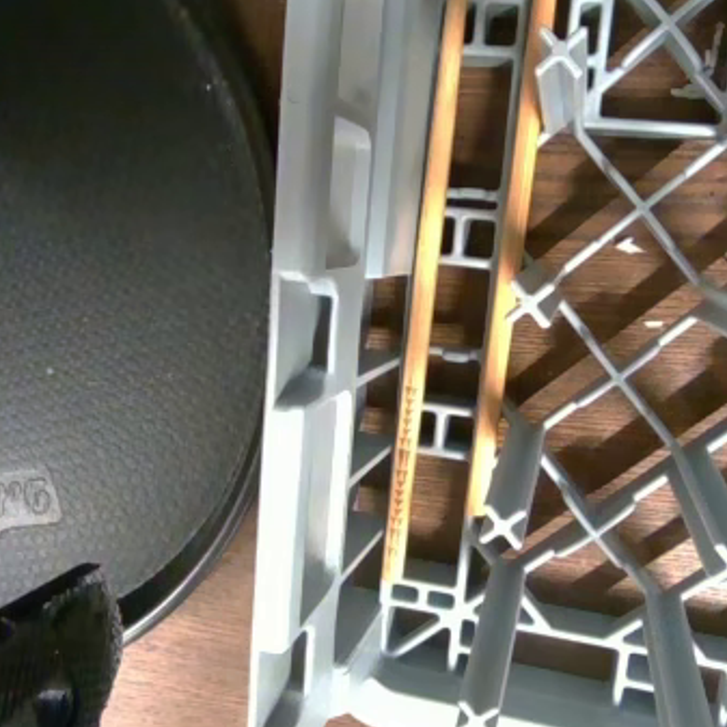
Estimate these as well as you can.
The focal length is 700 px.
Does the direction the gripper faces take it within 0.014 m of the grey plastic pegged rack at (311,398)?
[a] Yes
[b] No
[b]

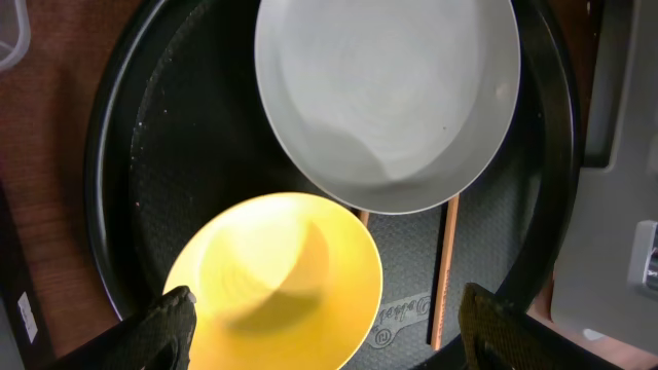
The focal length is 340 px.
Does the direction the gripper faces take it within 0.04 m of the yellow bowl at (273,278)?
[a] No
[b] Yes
[a]

